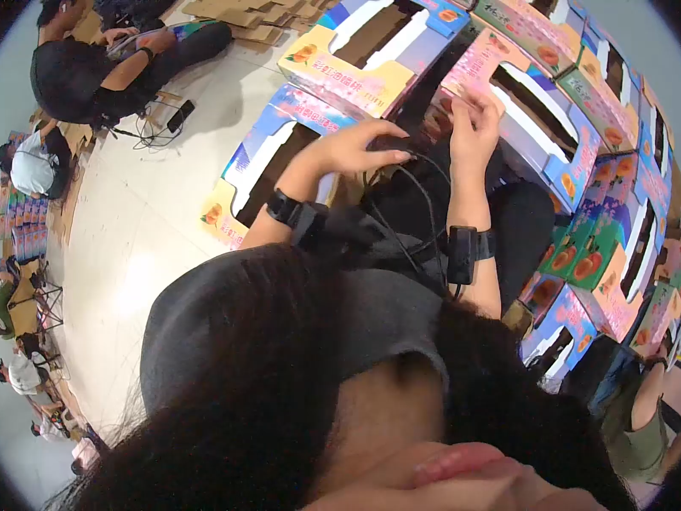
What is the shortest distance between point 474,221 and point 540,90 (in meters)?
0.416

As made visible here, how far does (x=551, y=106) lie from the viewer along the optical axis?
0.352 metres

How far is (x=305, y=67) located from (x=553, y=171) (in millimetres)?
542

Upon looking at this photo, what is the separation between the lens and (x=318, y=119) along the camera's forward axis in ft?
1.664

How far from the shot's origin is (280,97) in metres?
0.505

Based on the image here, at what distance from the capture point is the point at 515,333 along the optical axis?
0.433 meters

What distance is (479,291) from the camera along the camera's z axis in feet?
1.006

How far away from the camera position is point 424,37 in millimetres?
376

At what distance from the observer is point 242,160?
1.776 feet

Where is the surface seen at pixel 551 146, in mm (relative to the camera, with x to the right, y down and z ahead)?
(445, -227, 376)

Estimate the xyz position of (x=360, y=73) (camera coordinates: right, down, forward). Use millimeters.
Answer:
(38, -342, 402)

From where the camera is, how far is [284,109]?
509 mm

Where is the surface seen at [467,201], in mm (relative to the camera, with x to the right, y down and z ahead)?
(157, -66, 291)

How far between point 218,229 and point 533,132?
72.4 cm

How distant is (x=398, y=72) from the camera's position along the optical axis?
15.48 inches
